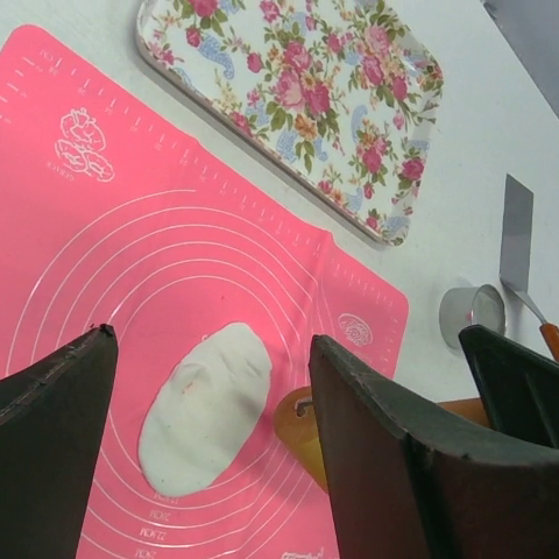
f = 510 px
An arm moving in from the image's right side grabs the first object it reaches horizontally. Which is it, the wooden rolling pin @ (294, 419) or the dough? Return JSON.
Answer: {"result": "the wooden rolling pin"}
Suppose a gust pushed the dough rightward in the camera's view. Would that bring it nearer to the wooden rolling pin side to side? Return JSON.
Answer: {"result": "yes"}
